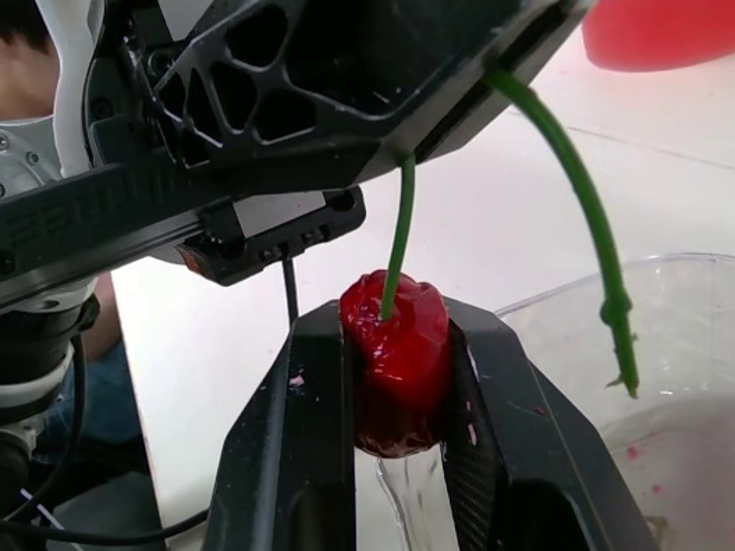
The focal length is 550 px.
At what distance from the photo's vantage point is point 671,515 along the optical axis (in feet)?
0.703

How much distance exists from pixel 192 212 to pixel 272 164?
1.24 inches

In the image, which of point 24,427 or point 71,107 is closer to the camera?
point 71,107

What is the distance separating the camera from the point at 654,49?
0.440m

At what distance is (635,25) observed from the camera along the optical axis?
434mm

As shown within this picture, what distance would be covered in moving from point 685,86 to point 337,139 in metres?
0.454

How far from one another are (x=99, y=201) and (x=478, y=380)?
6.7cm

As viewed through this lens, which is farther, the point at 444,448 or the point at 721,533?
the point at 721,533

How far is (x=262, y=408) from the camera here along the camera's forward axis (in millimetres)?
65

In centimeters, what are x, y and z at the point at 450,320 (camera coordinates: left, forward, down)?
(-1.2, 8.1, 0.7)

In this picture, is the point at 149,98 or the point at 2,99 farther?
the point at 2,99

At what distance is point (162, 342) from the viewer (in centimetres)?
45.1

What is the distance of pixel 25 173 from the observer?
0.589 feet

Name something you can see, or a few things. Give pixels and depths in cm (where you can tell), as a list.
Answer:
- green stem [400, 235]
- cherry [393, 361]: 7.5 cm

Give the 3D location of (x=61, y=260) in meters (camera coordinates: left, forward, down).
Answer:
(0.051, 0.089, -0.002)

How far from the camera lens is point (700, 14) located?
41.2cm

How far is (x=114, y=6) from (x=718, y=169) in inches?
14.09

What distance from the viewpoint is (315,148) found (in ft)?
0.205
